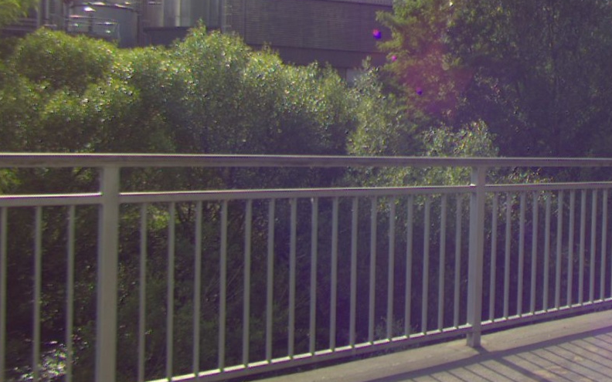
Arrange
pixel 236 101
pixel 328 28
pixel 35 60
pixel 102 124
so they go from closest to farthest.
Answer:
pixel 102 124, pixel 35 60, pixel 236 101, pixel 328 28

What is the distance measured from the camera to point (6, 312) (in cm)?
2190

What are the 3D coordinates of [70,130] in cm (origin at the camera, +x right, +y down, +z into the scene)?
(-584, -154, 2119)

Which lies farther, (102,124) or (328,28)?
(328,28)

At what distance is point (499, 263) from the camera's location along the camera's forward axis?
24099 mm

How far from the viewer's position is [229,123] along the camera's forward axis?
24.1m

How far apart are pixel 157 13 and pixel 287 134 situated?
4034 centimetres

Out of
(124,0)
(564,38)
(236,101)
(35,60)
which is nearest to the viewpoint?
(35,60)

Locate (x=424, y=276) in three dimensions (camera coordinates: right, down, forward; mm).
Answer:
(3532, 2461, 22794)

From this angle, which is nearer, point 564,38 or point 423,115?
point 564,38

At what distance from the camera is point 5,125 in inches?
792

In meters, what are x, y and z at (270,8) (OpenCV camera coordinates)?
(-2.88, -14.89, 66.08)

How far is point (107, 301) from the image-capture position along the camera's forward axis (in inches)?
732

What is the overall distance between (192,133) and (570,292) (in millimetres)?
13694

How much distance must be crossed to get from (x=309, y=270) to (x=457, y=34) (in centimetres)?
1505

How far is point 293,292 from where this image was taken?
23188mm

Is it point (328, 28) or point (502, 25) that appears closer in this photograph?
point (502, 25)

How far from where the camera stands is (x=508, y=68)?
3133cm

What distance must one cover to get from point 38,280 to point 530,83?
68.2ft

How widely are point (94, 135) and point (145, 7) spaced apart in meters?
42.6

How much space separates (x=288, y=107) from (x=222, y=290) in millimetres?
5902

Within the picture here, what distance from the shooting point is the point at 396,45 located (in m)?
34.7

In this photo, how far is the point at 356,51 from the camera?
2670 inches
